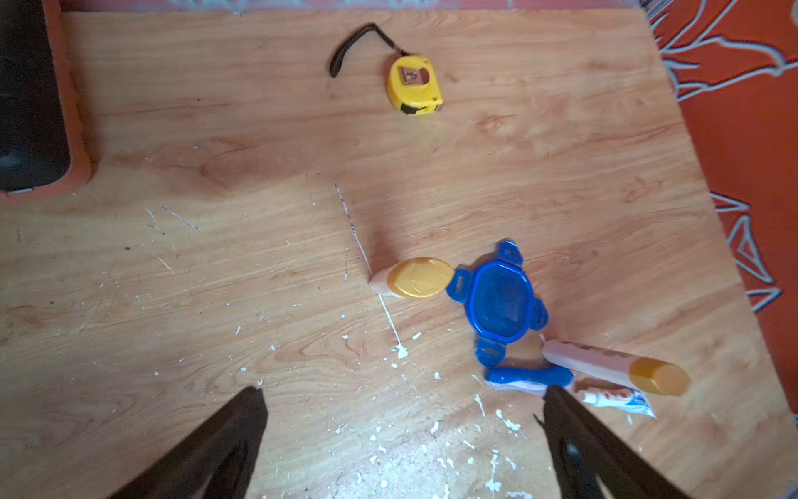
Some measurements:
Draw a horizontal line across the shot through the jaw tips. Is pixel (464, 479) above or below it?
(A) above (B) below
B
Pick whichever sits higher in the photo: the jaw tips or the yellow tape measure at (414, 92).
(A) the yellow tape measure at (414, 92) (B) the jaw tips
A
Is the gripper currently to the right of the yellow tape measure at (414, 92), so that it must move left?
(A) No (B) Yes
A
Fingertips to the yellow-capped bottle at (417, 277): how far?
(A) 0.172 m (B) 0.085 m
B
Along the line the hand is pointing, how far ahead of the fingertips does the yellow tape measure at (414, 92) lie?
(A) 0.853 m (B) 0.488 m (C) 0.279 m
C
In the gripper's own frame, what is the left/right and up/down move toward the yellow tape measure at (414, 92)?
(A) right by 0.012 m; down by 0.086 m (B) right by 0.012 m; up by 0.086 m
B
